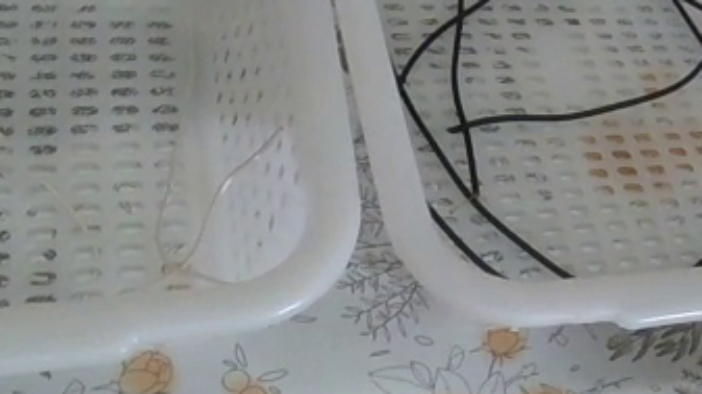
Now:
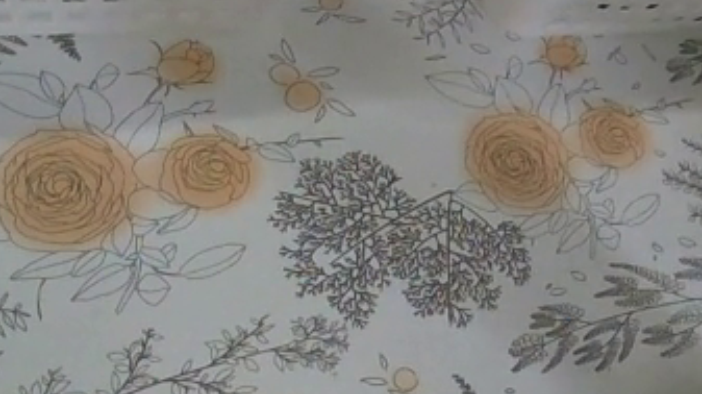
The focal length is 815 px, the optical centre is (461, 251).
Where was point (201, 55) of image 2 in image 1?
[160, 365]
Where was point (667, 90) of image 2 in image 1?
[606, 370]
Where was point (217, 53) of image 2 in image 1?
[175, 362]
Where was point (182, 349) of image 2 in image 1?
out of view
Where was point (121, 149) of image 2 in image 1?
out of view
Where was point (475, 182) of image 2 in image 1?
out of view
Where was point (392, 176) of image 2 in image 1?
out of view
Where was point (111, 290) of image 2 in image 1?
out of view
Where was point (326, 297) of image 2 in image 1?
out of view
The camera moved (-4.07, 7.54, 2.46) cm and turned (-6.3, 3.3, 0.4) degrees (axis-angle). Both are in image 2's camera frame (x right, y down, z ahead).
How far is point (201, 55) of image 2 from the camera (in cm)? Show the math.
In image 1: (160, 365)
Lens distortion: small
Corrected for the turn = (160, 365) rotated by (6.3, -3.3, -0.4) degrees = (109, 279)
Disparity in y = 279 − 55 = 224 px
Pixels from centre = 279 − 251 = 28 px
Depth = (focal length × move down − pixels from centre × move ahead) ÷ disparity = (815 × 7.54 − 28 × 2.46) ÷ 224 = (6145.1 − 68.88) ÷ 224 = 6076.22 ÷ 224 = 27.1 cm
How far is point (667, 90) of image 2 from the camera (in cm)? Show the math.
In image 1: (606, 370)
Lens distortion: small
Corrected for the turn = (606, 370) rotated by (6.3, -3.3, -0.4) degrees = (557, 278)
Disparity in y = 278 − 90 = 188 px
Pixels from centre = 278 − 251 = 27 px
Depth = (focal length × move down − pixels from centre × move ahead) ÷ disparity = (815 × 7.54 − 27 × 2.46) ÷ 188 = (6145.1 − 66.42) ÷ 188 = 6078.68 ÷ 188 = 32.3 cm
